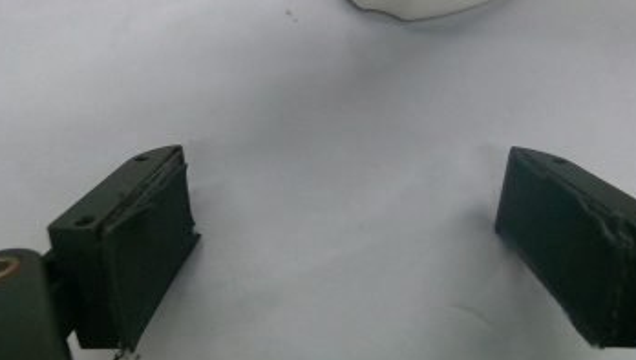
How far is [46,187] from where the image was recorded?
0.359 ft

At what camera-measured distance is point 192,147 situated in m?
0.11

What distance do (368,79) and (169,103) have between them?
0.201 feet

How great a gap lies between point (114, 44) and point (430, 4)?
0.11 meters

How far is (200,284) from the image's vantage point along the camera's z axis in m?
0.10

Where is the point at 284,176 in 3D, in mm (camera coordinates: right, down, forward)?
(-9, -1, 111)

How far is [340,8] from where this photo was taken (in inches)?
5.30

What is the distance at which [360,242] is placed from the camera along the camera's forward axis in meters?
0.10

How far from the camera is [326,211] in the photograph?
4.21 inches

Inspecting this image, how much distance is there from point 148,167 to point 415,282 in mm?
69

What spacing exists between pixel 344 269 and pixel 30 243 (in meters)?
0.08

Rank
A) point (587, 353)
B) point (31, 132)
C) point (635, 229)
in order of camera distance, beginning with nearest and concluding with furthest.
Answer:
point (635, 229), point (587, 353), point (31, 132)

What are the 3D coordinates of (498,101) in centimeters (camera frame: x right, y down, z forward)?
(5.5, -2.4, 12.0)

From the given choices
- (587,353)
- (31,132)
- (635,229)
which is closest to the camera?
(635,229)

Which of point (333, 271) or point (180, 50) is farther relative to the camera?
point (180, 50)

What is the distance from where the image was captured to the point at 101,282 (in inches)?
2.55

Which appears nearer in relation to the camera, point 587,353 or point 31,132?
point 587,353

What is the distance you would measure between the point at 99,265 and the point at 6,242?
6.1cm

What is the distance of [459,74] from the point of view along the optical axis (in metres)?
0.12

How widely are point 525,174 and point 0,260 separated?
0.10 meters

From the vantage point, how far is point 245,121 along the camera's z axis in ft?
0.39

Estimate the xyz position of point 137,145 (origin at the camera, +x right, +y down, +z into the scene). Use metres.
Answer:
(-0.052, -0.010, 0.114)

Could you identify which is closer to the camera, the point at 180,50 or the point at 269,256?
the point at 269,256
